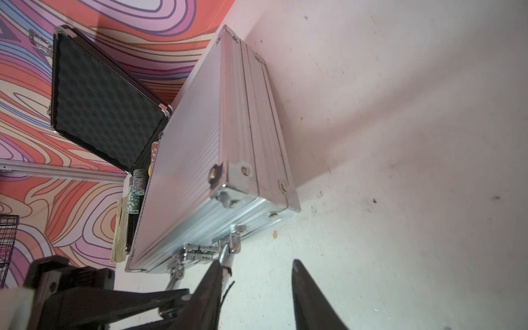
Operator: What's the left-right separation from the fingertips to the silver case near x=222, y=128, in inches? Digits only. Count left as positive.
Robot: 1
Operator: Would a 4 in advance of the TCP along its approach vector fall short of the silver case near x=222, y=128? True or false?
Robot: false
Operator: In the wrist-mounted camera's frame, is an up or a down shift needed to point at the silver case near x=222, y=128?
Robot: up
